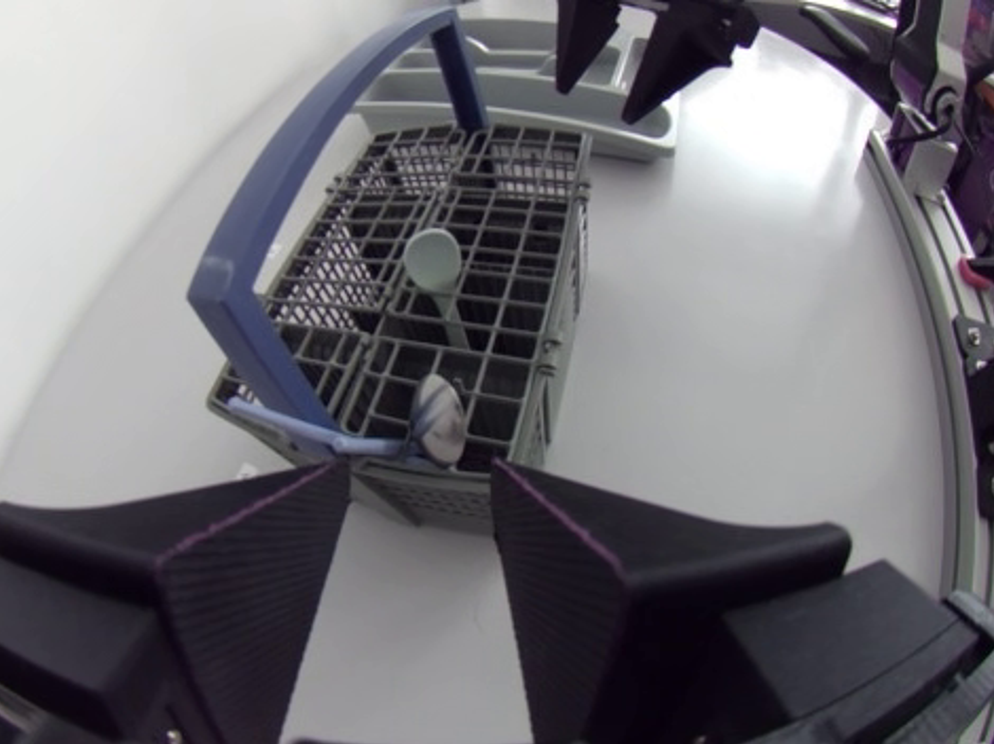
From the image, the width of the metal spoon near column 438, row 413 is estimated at 19 millimeters.
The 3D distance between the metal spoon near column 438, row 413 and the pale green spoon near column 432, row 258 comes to 75 millimeters.
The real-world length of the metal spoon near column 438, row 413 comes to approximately 30 millimeters.
